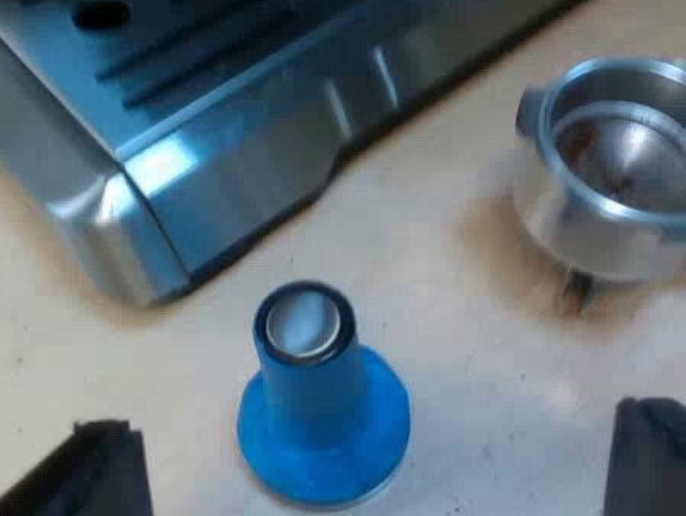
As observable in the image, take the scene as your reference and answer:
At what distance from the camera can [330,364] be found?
217 mm

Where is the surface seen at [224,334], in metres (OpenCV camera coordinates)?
(-0.038, 0.025, 0.300)

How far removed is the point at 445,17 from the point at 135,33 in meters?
0.101

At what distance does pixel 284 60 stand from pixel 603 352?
0.134 meters

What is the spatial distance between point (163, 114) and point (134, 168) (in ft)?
0.068

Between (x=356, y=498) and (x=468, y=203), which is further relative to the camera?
(x=468, y=203)

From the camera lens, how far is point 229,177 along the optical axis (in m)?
0.282

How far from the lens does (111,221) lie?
266 millimetres

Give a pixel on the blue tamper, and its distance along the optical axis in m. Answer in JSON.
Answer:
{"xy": [319, 393], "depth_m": 0.227}

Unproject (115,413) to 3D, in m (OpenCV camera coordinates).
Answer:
(-0.070, 0.048, 0.287)

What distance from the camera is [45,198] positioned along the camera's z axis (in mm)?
270

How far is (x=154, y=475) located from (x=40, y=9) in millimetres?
154

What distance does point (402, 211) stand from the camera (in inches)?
12.74

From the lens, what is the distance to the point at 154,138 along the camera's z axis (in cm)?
27.4

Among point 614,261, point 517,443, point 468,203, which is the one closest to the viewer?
point 614,261

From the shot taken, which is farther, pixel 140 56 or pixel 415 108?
pixel 415 108

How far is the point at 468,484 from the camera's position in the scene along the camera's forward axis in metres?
0.268

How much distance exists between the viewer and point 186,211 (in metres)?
0.278
